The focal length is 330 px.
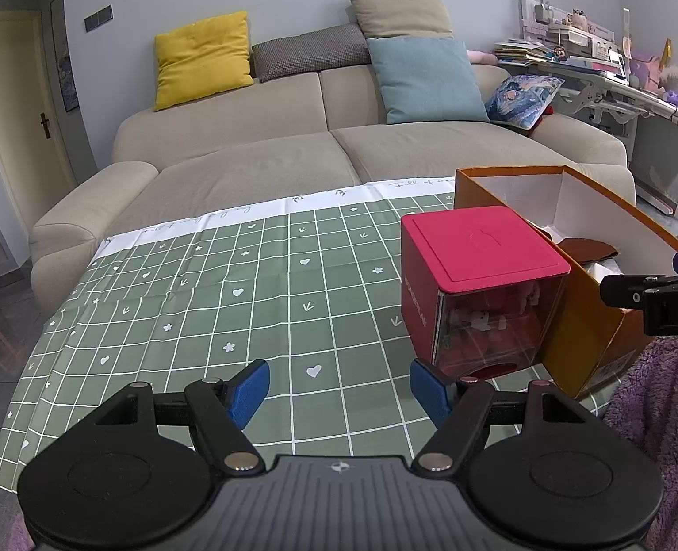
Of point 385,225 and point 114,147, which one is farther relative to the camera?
point 114,147

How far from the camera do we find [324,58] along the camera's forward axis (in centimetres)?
112.9

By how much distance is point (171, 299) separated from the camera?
41.8 cm

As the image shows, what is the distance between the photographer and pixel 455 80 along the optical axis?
1070mm

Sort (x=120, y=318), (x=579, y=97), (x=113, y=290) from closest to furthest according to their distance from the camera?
(x=120, y=318), (x=113, y=290), (x=579, y=97)

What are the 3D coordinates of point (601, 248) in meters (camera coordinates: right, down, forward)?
(0.346, -0.040, 0.334)

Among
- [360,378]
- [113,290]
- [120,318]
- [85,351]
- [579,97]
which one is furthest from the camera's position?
[579,97]

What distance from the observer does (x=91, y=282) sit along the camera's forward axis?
19.37 inches

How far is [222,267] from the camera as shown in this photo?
47.0 cm

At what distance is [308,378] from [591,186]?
1.485 feet

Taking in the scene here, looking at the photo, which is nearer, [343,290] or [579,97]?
[343,290]

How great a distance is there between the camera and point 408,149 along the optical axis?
82.2 centimetres

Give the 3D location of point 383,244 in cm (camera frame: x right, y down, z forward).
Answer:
(6.3, -4.4, 46.9)

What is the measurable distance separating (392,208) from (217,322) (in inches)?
13.72

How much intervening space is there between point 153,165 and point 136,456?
4.616 feet

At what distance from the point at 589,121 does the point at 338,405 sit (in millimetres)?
2076

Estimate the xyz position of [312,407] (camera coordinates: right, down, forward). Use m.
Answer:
(-0.024, 0.115, 0.271)

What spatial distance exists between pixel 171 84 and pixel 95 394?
1.265 metres

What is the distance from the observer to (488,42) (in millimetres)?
1230

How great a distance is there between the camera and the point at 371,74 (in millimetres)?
1147

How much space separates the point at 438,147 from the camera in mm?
831

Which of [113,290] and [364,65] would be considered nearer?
[113,290]

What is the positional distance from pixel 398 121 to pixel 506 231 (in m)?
0.980
